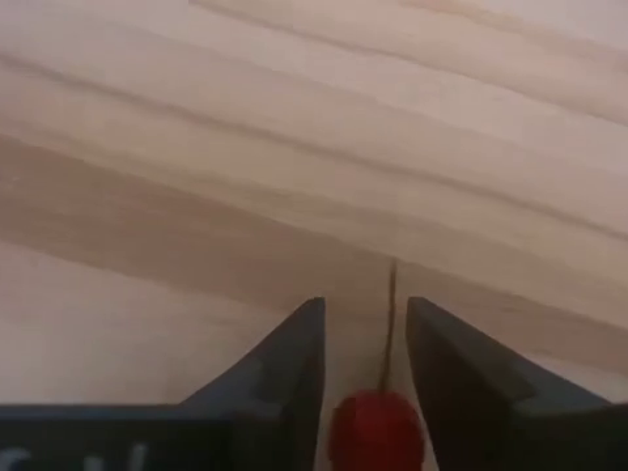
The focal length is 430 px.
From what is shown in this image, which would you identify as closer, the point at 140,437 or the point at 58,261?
the point at 140,437

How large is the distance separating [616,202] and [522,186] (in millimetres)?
29

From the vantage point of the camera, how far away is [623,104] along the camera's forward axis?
132mm

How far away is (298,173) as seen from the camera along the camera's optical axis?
122 millimetres

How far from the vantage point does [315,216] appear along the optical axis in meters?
0.119

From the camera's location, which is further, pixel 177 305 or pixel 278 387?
pixel 177 305

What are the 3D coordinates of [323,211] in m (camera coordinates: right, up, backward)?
(0.003, 0.007, -0.119)

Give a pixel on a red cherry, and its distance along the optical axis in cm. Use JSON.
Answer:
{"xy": [368, 429], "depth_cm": 9.6}

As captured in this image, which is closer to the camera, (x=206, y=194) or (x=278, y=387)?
(x=278, y=387)

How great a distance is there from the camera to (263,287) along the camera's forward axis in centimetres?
11.3

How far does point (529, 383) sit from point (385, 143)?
0.268ft

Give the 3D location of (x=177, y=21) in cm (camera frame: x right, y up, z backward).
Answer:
(-4.3, 6.7, -13.4)

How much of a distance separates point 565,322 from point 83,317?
0.128 metres

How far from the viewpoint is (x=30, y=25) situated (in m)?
0.132

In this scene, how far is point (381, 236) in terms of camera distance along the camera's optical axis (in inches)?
4.64

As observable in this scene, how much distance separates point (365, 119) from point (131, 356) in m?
0.092

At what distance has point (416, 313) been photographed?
0.096 meters

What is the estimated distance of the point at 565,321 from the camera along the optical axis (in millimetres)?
113
